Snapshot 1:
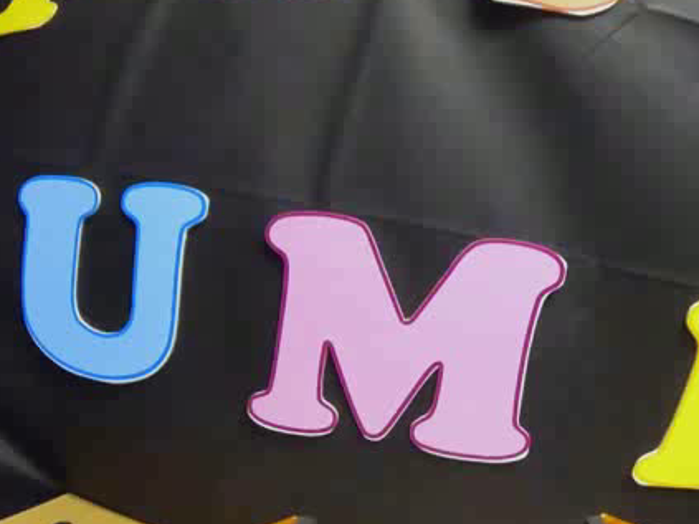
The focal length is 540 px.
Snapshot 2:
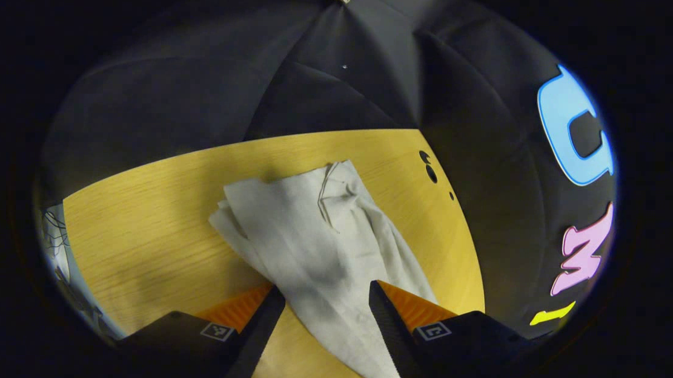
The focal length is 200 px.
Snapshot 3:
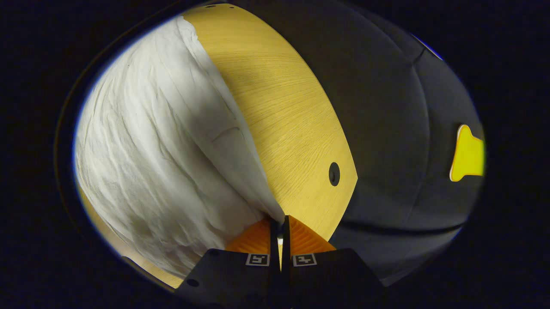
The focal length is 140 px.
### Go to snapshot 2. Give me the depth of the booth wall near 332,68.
About 19.1 in.

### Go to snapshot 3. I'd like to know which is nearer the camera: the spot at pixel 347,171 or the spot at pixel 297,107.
The spot at pixel 297,107.

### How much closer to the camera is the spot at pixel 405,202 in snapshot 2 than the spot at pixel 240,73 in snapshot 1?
13.6 in.

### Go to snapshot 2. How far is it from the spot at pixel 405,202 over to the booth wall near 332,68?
About 19.3 in.

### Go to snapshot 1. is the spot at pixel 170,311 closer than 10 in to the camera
No.

